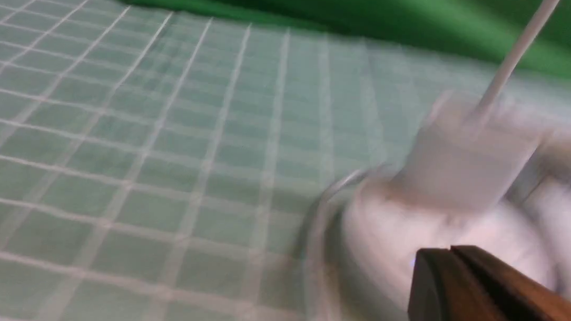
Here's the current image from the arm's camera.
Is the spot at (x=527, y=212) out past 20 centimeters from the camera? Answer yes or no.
yes
